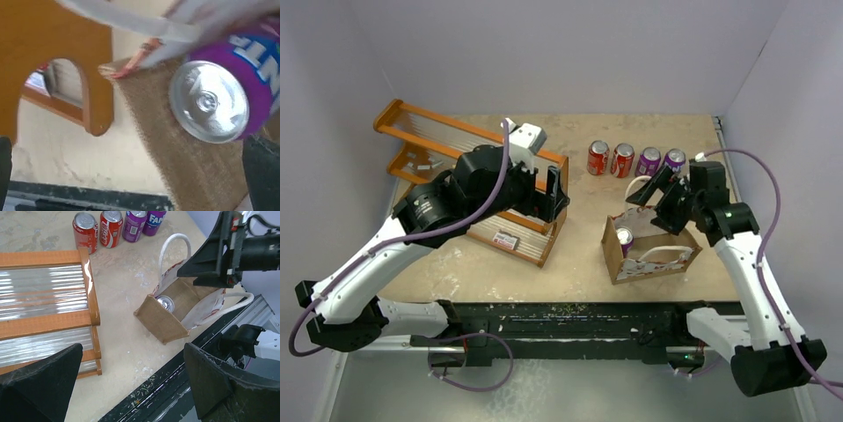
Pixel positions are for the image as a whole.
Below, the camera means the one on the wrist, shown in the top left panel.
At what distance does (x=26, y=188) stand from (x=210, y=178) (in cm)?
51.6

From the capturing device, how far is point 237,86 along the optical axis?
8.68 inches

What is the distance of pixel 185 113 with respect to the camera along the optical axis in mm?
251

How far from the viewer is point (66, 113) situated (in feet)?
1.596

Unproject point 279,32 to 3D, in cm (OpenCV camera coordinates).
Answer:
(9.5, -5.0, 26.6)

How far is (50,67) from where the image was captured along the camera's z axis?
1.661 ft

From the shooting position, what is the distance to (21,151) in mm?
660

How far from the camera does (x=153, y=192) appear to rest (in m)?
0.482

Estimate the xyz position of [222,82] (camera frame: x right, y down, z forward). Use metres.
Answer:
(0.048, -0.013, 0.227)

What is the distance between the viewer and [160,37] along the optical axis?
20.0 centimetres

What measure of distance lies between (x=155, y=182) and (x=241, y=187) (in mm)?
203

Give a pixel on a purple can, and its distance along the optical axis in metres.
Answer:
(241, 80), 0.220 metres

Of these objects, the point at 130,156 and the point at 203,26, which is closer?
the point at 203,26

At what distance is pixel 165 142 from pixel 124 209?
0.318m

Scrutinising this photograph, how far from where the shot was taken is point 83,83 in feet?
1.381

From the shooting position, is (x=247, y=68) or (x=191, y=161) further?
(x=191, y=161)

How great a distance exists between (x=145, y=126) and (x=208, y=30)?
0.069 metres

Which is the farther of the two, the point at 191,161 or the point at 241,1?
the point at 191,161
